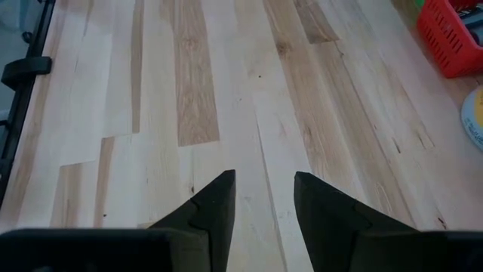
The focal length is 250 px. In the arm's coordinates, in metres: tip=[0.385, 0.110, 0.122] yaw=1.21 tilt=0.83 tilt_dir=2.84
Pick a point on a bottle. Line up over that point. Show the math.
Bottle: pixel (472, 110)
Where the gripper would land: (263, 222)
Error right in the image ≈ 0.216 m
Error up in the image ≈ 0.104 m
Image right, in the arm's axes = (cos(yaw), sin(yaw)) = (cos(1.21), sin(1.21)) = (0.353, 0.936)
Image up, in the arm's axes = (-sin(yaw), cos(yaw)) = (-0.936, 0.353)
Move = error right × image right + error up × image up = 0.216 × (0.353, 0.936) + 0.104 × (-0.936, 0.353) = (-0.021, 0.239) m
New position = tip + move = (0.385, 0.110) + (-0.021, 0.239) = (0.364, 0.349) m
Length of the move = √((-0.021)² + 0.239²) = 0.240 m
Lined up already (within 0.02 m)? 0.240 ≥ 0.02, so no
